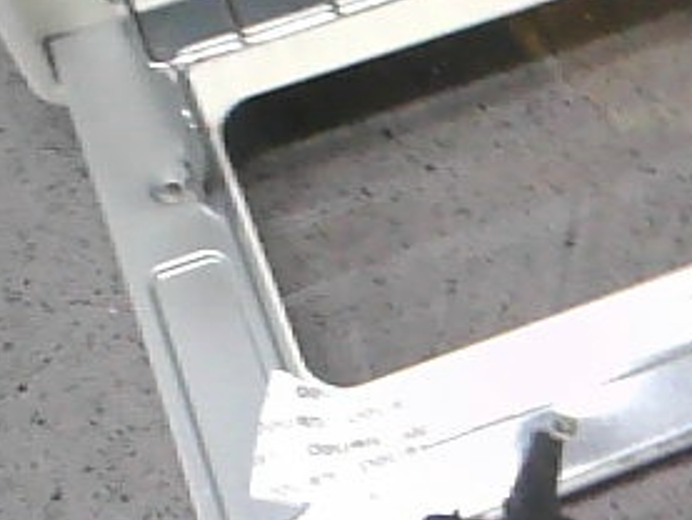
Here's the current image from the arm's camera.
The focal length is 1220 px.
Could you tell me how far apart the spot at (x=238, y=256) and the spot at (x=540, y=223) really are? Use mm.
89 mm

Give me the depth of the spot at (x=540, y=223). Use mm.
340 mm

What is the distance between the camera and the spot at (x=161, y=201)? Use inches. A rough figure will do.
12 in

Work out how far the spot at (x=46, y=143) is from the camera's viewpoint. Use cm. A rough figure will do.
38 cm

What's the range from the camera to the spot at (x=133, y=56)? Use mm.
333 mm

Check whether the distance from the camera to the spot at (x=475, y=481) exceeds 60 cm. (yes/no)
No

